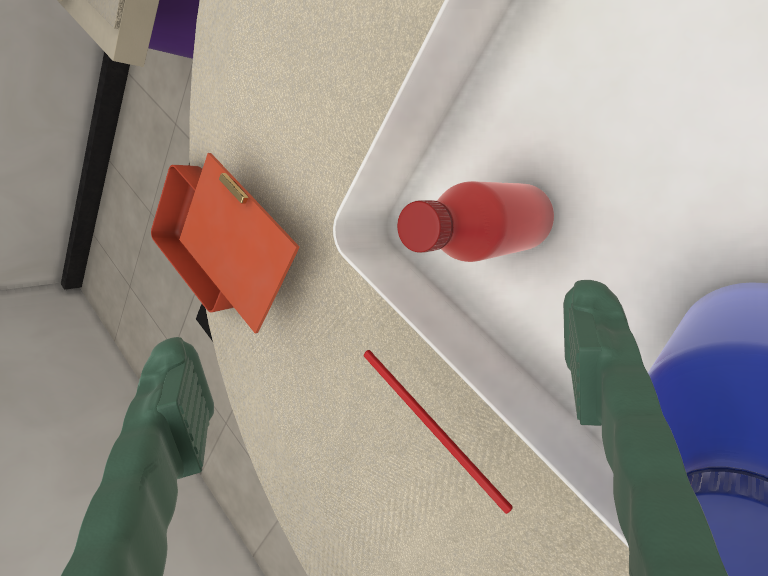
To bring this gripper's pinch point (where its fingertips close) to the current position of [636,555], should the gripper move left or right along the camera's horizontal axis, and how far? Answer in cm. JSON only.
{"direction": "right", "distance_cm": 4.3}

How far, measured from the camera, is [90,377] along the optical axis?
2444 mm

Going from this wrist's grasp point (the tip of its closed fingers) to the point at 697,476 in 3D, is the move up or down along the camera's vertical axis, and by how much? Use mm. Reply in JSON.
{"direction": "down", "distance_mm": 37}

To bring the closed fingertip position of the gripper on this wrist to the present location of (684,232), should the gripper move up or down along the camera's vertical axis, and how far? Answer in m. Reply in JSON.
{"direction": "up", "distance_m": 0.063}

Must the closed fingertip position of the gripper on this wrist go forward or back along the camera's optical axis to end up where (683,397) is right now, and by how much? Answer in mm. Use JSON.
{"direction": "forward", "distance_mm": 20}

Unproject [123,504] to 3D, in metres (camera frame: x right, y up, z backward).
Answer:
(-0.055, -0.046, -0.105)

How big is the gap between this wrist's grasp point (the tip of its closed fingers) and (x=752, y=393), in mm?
136

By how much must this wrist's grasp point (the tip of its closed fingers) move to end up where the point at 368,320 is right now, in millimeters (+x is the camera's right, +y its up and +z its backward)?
(-17, -16, -395)

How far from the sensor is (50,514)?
1925 mm

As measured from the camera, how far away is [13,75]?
197.6 centimetres

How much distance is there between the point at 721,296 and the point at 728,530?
22.2 cm

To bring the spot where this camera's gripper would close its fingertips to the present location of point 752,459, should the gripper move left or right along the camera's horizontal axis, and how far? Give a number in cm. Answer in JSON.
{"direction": "right", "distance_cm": 12.0}

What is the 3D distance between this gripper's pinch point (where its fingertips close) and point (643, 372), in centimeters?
8.4

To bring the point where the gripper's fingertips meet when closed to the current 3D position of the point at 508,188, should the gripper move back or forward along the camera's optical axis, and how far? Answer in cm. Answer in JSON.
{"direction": "forward", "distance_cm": 19.3}

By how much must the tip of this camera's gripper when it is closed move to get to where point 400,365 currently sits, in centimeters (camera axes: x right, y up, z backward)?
(1.9, -6.5, -37.6)

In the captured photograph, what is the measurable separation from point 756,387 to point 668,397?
3.0 centimetres

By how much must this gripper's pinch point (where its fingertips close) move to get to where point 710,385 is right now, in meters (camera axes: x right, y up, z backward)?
(0.127, -0.016, -0.015)

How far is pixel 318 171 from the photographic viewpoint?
1.912 feet

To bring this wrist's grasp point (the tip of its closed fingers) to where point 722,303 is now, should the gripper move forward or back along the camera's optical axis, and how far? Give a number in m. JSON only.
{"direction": "forward", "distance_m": 0.116}
